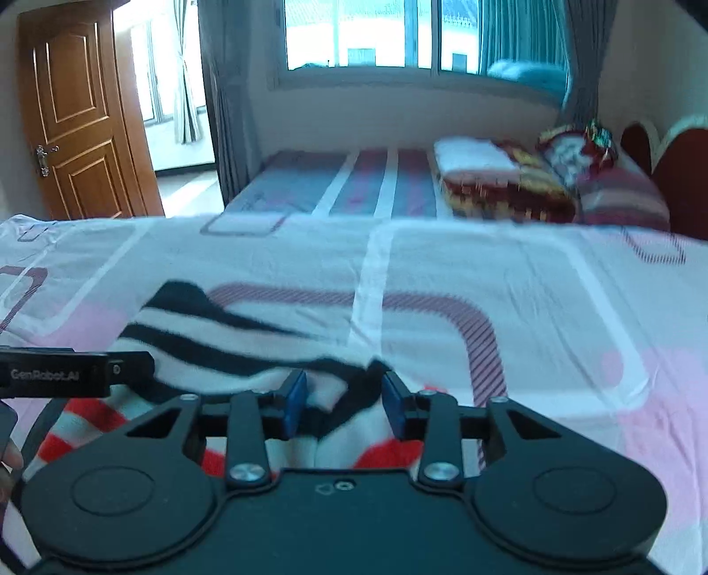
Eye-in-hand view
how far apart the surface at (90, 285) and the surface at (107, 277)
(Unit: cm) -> 2.6 cm
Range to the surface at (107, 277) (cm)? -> 32.3 cm
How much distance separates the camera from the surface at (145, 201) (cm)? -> 209.5 cm
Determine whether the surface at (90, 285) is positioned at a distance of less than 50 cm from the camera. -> Yep
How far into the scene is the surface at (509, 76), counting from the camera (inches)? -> 62.1 in
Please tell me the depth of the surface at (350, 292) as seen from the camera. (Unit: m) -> 0.286 m
